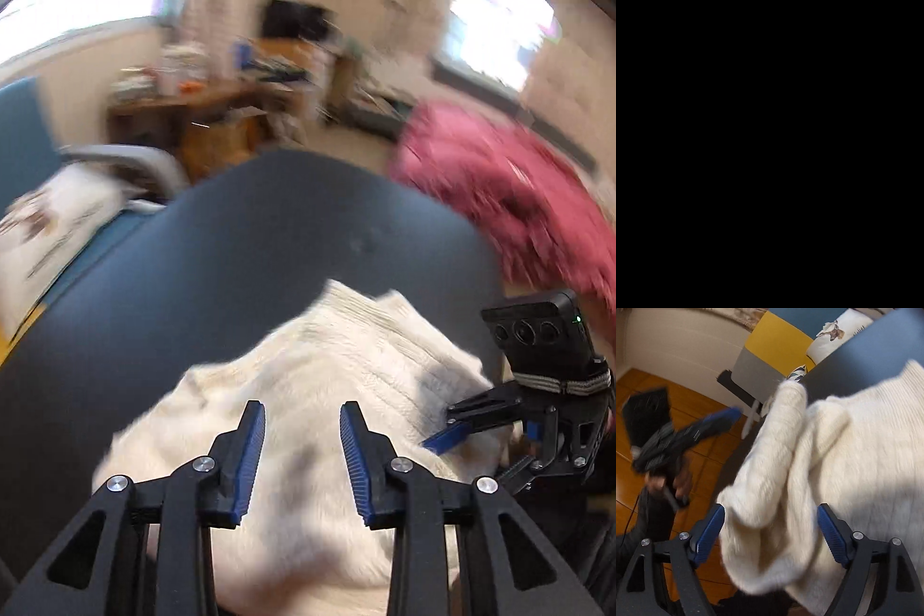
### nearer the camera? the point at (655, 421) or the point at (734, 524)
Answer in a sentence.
Depth-wise, of the point at (655, 421) and the point at (734, 524), the nearer is the point at (734, 524).

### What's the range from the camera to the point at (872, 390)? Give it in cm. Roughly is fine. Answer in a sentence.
Relative to the camera, the point at (872, 390) sits at a depth of 16 centimeters.

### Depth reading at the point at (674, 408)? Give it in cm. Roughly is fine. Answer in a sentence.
From the lens, the point at (674, 408) is about 150 centimeters away.

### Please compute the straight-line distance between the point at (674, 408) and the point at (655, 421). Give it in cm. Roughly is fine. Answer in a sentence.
The direct distance between the point at (674, 408) and the point at (655, 421) works out to 179 centimeters.

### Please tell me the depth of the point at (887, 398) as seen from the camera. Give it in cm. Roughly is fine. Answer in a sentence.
From the lens, the point at (887, 398) is about 13 centimeters away.

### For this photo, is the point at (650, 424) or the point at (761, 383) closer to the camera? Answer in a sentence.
Of the point at (761, 383) and the point at (650, 424), the one nearer the lens is the point at (650, 424).

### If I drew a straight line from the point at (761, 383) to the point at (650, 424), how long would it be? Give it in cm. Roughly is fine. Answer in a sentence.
The direct distance between the point at (761, 383) and the point at (650, 424) works out to 129 centimeters.

